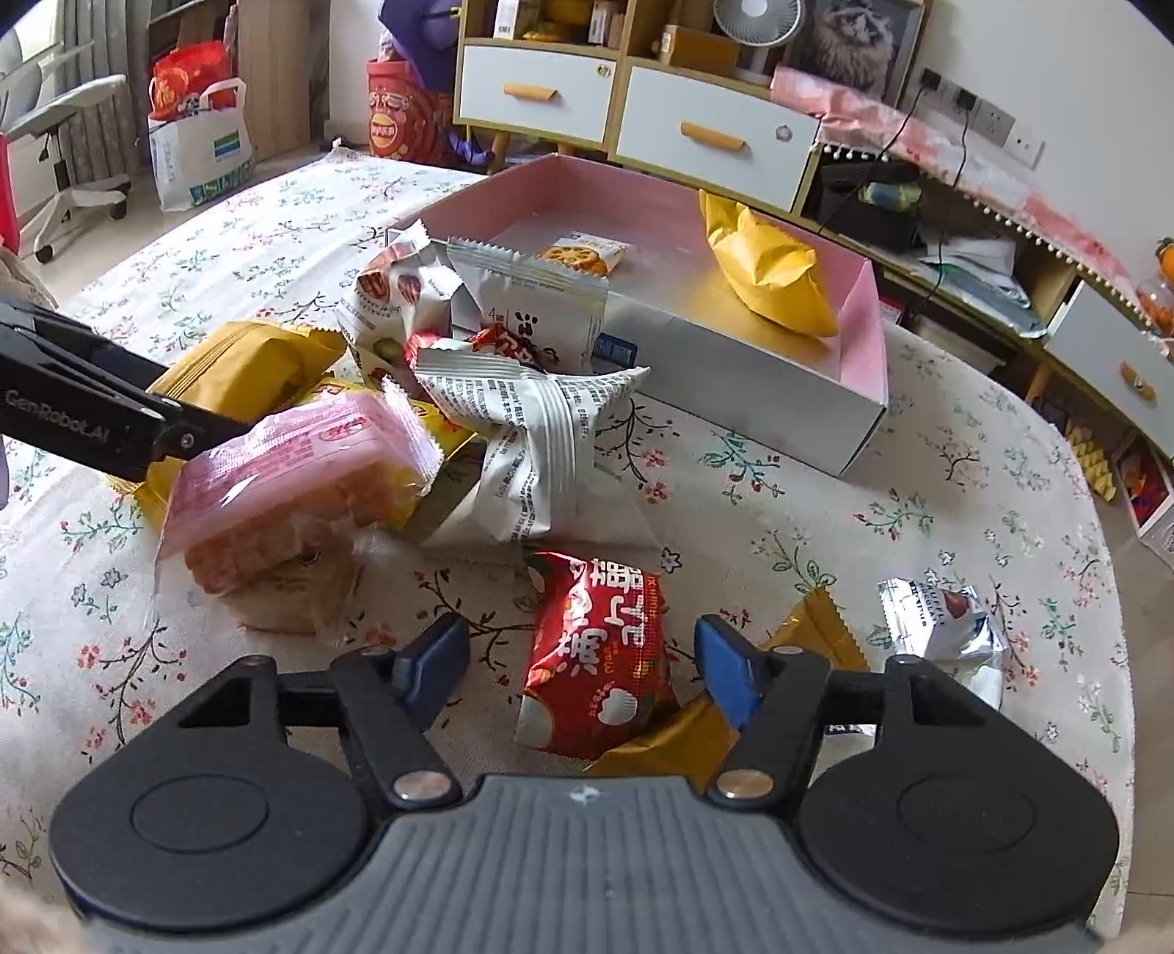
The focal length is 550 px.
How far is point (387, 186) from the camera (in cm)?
40.6
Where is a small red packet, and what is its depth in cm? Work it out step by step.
Location: (599, 661)
Edges: (531, 653), (668, 662)
Size in pixels = sqrt((668 - 531)^2 + (662 - 653)^2) = 137 px
Actual size: about 3.7 cm
Depth = focal length * actual size / size in pixels = 550 * 3.7 / 137 = 14.9 cm
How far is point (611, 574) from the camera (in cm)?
14.9
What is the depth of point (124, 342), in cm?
24.3
